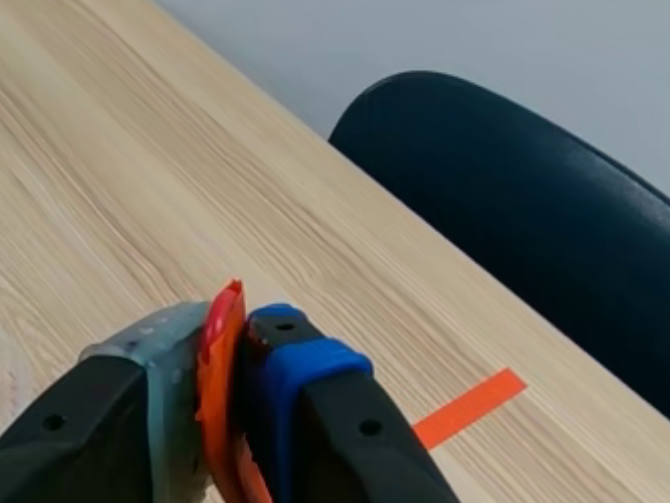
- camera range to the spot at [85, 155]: 0.638 m.
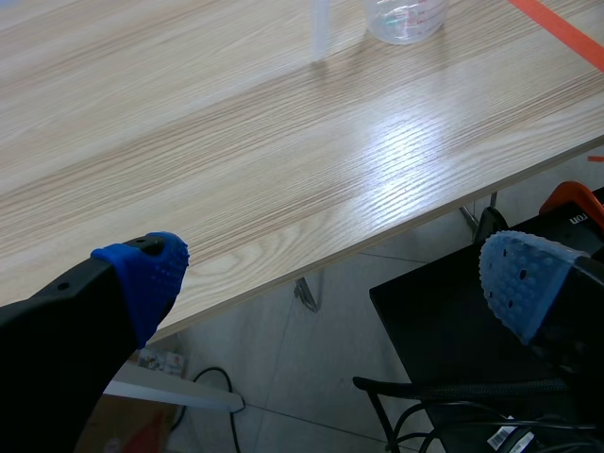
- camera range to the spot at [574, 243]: 0.456 m.
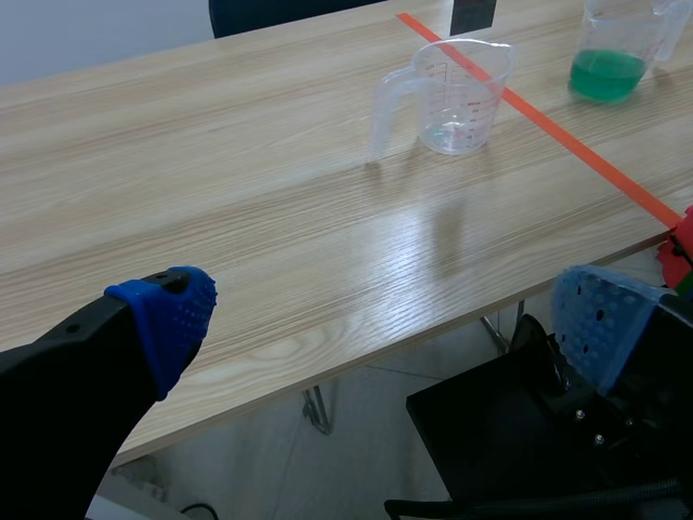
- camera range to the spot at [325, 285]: 0.347 m.
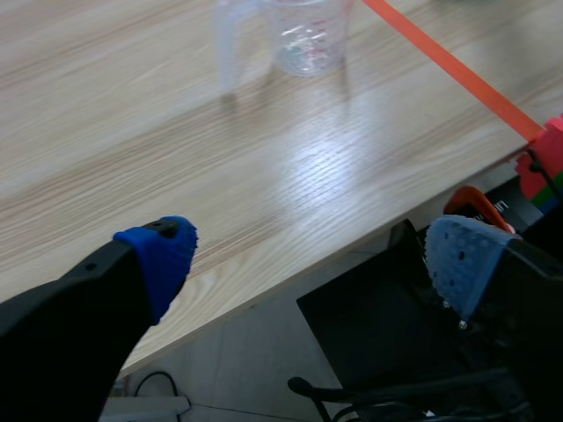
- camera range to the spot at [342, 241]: 0.266 m.
